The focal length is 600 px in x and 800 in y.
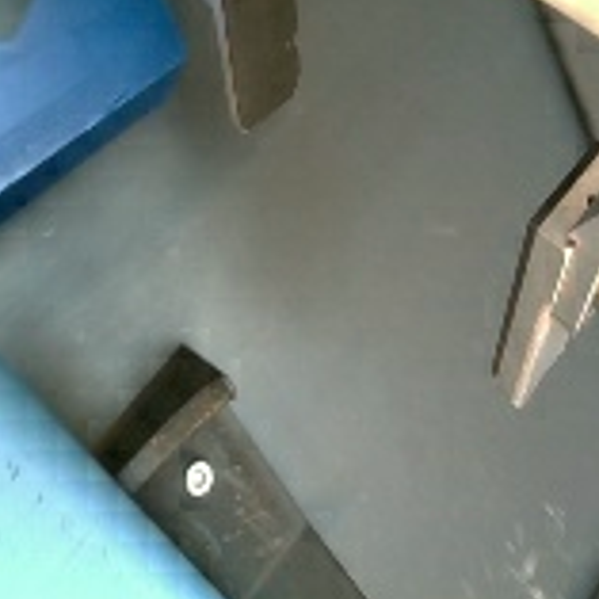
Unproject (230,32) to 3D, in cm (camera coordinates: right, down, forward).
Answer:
(-1.5, -4.4, 13.5)

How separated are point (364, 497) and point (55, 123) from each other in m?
0.169

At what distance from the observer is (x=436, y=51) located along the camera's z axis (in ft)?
0.893

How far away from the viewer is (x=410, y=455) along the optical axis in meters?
0.273

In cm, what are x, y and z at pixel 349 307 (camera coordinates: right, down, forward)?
(2.2, 0.3, 26.1)

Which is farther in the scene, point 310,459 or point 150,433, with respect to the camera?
point 310,459

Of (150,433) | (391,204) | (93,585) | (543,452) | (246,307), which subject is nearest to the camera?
(93,585)

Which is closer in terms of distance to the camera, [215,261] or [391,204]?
[215,261]

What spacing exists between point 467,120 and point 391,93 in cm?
4.1

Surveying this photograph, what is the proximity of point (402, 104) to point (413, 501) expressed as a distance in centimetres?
13.7

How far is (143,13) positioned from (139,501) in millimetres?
129

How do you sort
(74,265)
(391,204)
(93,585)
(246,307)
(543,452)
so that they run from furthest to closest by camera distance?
(543,452) > (391,204) > (246,307) > (74,265) > (93,585)

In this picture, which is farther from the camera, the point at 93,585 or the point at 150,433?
the point at 150,433

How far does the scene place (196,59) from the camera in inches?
9.36

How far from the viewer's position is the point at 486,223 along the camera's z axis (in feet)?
0.931

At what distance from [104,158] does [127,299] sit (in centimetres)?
4.0

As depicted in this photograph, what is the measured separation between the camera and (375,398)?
26.6 cm

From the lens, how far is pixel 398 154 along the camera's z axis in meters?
0.267

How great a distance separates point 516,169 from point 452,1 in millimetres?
68

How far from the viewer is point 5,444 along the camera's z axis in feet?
0.418

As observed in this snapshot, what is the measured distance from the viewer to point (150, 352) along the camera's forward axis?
23.4 centimetres

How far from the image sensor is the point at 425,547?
10.89 inches

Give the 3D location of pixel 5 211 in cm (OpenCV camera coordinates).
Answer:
(-9.3, -2.1, 19.8)
